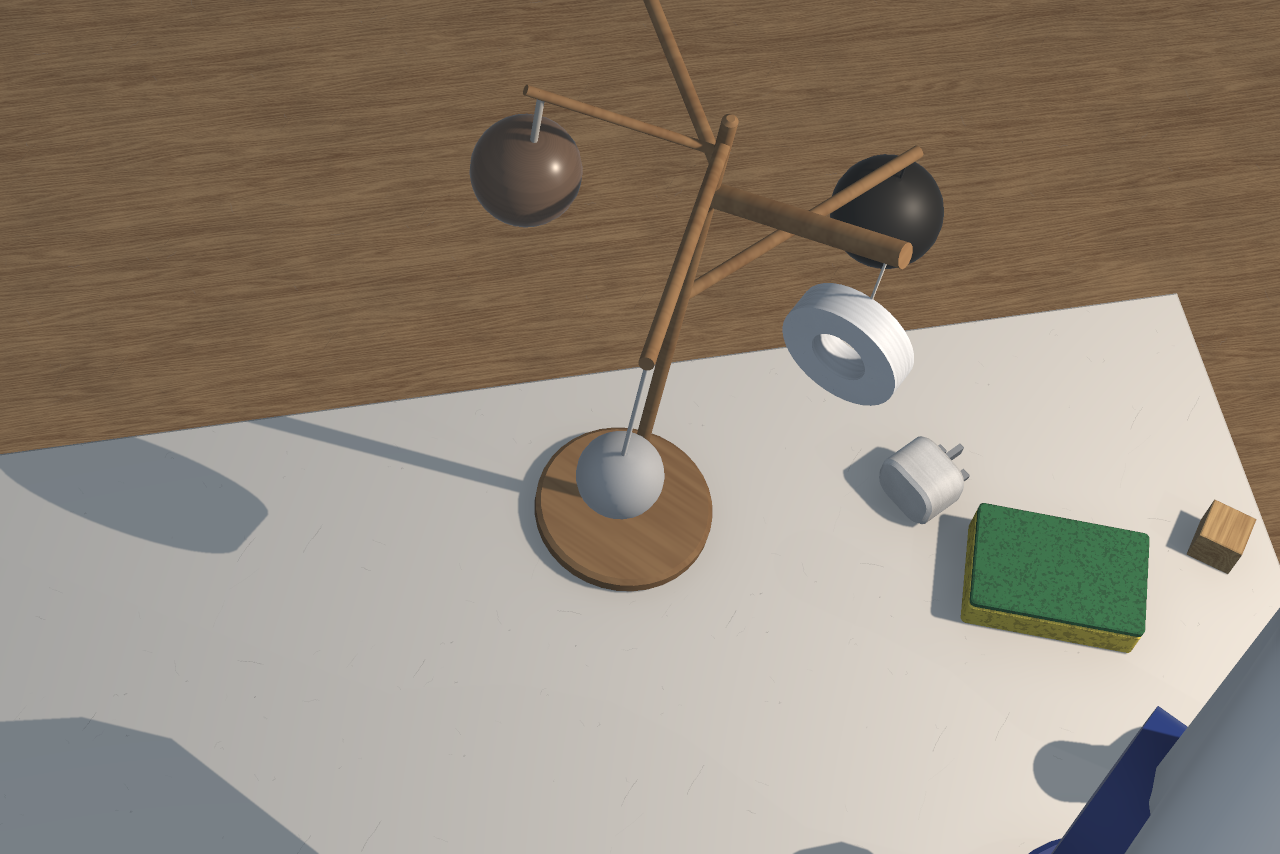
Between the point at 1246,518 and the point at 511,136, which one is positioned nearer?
the point at 511,136

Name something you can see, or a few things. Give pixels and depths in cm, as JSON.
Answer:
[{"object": "sponge", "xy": [1055, 578], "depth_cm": 166.6}]

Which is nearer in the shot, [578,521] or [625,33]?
[578,521]

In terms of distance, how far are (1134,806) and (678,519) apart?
0.40 meters

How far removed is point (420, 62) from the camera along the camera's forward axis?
2932 millimetres

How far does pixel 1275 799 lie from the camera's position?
1112mm

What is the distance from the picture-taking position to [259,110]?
287.4 centimetres

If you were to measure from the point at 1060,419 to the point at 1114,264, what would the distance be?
3.940 ft

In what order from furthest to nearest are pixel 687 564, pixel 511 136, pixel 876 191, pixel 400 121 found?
1. pixel 400 121
2. pixel 687 564
3. pixel 876 191
4. pixel 511 136

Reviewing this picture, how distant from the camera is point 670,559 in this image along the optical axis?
5.430 feet

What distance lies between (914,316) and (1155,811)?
172.7 cm

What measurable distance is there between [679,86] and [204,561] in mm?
461

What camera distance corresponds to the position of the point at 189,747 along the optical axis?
1569mm

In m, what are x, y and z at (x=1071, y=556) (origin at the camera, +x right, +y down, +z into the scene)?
(0.269, 0.081, 1.675)

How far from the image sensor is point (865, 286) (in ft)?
9.40

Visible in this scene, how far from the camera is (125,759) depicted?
5.119ft

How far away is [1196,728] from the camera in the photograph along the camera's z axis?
52.21 inches

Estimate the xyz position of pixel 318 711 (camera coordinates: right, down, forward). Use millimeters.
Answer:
(-190, 168, 1591)
